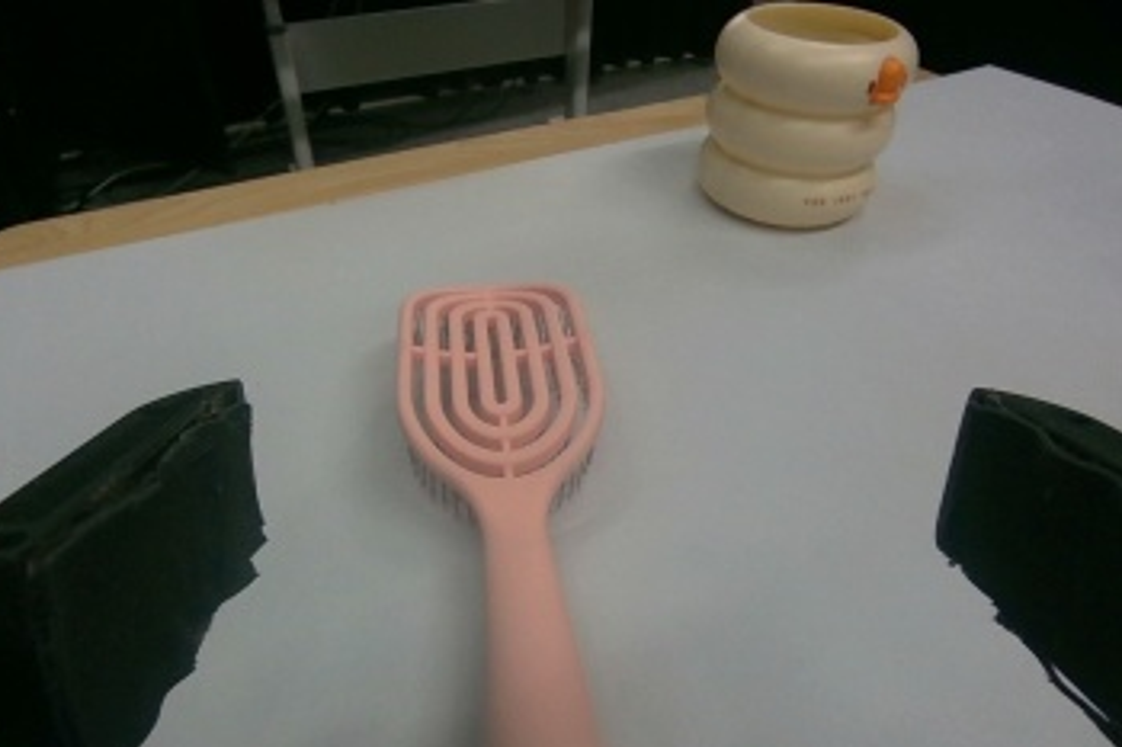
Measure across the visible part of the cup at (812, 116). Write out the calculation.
Actual size: about 9.6 cm
Endpoints: (711, 101), (892, 128)
Apparent size = sqrt((892 - 711)^2 + (128 - 101)^2) = 183 px
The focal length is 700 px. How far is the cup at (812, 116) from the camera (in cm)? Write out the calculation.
Distance from the camera = focal length * actual size / apparent size = 700 * 9.6 / 183 = 36.7 cm
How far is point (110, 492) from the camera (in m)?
0.07
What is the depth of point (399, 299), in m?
0.35
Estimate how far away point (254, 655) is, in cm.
20.9
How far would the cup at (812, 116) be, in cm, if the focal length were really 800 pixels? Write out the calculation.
Distance from the camera = focal length * actual size / apparent size = 800 * 9.6 / 183 = 42.0 cm
